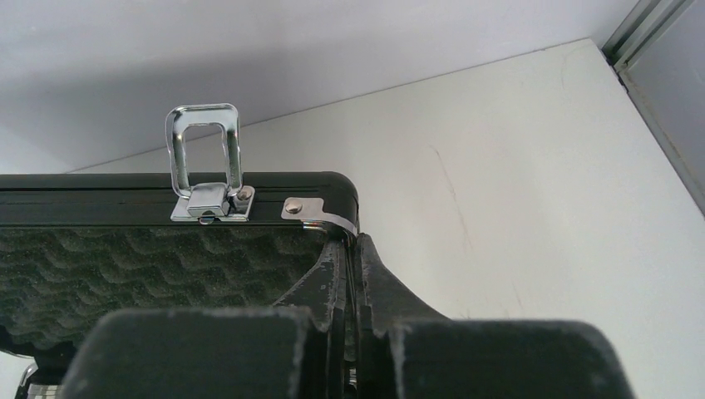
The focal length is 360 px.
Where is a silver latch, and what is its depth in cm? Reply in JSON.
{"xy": [211, 201], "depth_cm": 13.2}
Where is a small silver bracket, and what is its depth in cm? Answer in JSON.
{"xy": [302, 209], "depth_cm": 13.4}
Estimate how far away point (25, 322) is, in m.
0.24
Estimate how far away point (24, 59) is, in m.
0.27
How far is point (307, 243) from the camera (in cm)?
13.9
